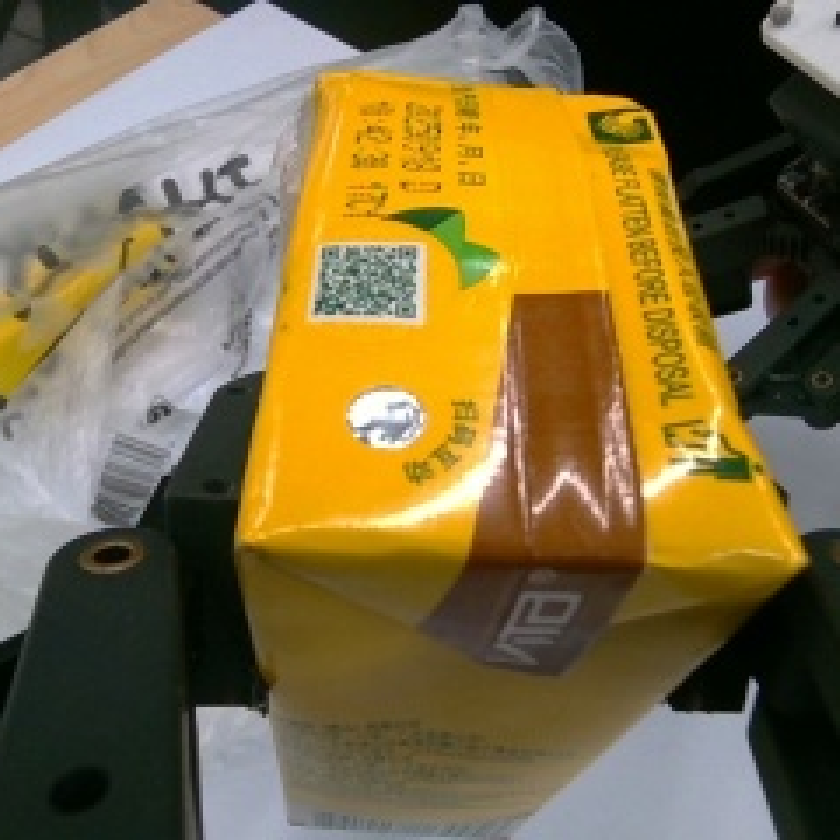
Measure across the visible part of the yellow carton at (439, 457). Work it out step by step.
Real size ≈ 4.6 cm
Edges: (254, 441), (773, 488)
Size in pixels = √((773 − 254)² + (488 − 441)²) = 521 px
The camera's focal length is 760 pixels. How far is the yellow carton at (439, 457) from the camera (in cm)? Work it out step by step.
Depth = focal length × real size / size in pixels = 760 × 4.6 / 521 = 6.7 cm
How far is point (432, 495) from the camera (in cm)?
6.3
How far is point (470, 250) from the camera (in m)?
0.080
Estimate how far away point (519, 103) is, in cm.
9.7
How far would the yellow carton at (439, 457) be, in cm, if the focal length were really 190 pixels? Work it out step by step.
Depth = focal length × real size / size in pixels = 190 × 4.6 / 521 = 1.7 cm
